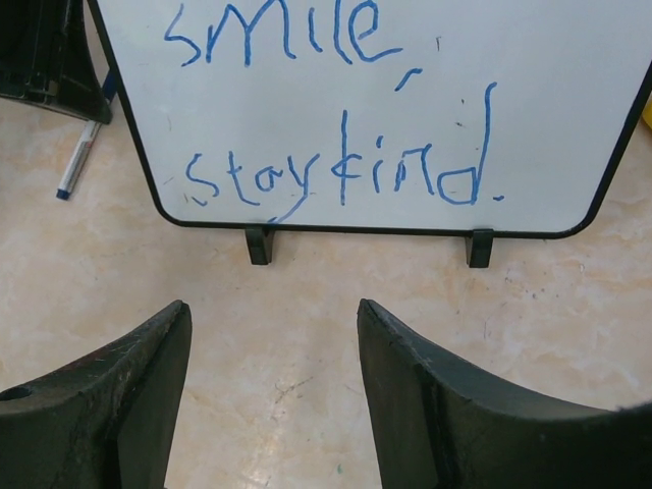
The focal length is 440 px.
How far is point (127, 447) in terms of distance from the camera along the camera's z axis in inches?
3.33

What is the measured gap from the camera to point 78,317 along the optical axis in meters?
0.337

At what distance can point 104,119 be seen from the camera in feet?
1.211

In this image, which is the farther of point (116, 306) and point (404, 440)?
point (116, 306)

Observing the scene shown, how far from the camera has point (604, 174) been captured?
0.272 meters

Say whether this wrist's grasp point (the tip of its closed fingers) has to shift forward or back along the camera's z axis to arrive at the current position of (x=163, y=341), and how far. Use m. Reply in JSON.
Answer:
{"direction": "back", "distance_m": 0.038}

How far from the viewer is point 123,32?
0.792ft

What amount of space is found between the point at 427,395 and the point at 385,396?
0.103 feet

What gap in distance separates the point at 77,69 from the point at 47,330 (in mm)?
209

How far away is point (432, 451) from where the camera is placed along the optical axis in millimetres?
78

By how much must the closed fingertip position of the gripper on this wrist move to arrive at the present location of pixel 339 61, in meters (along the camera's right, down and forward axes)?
(0.025, -0.122, 0.095)

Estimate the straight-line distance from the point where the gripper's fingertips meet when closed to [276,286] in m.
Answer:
0.189

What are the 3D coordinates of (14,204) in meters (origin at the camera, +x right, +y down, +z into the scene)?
(-0.278, -0.036, 0.367)

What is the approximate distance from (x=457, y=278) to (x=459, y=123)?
0.119 m

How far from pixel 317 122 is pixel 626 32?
158 mm

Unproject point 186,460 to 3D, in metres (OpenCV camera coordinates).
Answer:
(-0.099, 0.155, 0.304)

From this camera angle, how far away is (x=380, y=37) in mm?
233

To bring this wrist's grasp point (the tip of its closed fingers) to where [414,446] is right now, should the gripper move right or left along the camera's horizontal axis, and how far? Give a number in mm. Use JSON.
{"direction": "right", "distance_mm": 35}

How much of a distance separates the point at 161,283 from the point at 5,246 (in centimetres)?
15.1

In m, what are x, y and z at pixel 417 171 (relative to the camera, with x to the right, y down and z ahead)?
(0.056, -0.045, 0.282)

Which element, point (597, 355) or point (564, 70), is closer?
point (564, 70)

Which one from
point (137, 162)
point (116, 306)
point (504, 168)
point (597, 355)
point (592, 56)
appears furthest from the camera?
point (137, 162)

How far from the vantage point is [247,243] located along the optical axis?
0.347 metres

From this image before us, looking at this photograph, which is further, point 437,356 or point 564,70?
point 564,70

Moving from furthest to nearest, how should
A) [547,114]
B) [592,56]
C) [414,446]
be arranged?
1. [547,114]
2. [592,56]
3. [414,446]

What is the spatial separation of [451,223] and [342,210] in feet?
0.241

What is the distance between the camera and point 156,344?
104 mm
